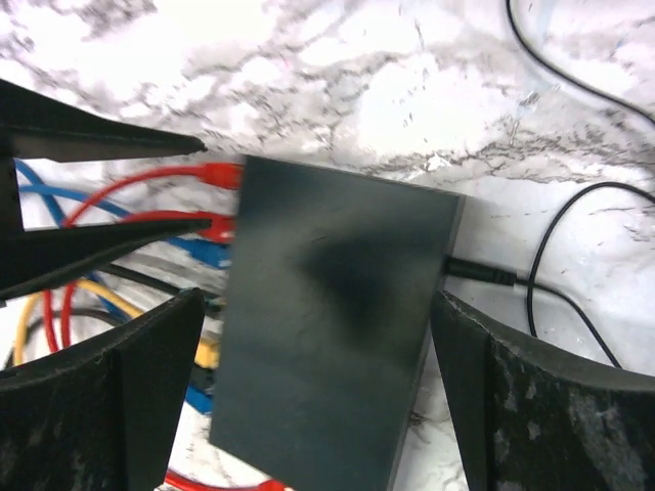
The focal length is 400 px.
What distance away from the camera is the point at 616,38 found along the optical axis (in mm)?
147

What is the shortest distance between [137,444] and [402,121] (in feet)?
0.518

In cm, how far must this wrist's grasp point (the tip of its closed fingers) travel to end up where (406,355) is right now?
4.9

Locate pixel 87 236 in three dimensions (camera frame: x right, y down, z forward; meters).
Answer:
(-0.084, -0.004, 0.138)

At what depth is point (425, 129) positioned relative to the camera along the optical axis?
179 millimetres

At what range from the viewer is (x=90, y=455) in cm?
8.0

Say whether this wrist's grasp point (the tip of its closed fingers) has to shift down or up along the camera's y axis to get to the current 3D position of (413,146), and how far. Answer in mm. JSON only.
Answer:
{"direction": "up", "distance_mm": 66}

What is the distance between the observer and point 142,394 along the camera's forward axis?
0.102 m

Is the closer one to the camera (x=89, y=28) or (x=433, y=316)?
(x=433, y=316)

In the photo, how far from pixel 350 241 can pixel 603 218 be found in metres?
0.099

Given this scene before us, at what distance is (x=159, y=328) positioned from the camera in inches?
4.40

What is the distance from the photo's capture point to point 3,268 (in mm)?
120

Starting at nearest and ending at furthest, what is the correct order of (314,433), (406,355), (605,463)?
(605,463), (406,355), (314,433)

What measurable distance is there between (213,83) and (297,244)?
0.112 metres

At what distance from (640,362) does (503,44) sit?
0.137 meters

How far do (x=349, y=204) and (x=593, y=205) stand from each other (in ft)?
0.314

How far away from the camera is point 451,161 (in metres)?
0.175

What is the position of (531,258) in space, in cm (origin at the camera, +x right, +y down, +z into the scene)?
(8.4, 0.4, 16.6)

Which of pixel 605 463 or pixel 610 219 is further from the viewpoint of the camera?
pixel 610 219

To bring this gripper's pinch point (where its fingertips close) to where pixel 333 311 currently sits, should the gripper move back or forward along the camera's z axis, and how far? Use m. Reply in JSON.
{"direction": "forward", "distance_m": 0.030}

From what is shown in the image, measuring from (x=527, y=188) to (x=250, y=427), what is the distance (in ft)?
0.573

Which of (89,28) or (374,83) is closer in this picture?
(374,83)

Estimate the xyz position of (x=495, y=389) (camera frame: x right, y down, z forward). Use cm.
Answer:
(3.7, 3.1, 8.9)

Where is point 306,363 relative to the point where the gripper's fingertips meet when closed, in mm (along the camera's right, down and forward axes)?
(-6, 34, 39)

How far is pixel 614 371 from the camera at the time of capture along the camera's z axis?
0.242 ft

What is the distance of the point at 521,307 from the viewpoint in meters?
0.169

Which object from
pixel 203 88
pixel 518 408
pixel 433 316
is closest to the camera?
pixel 518 408
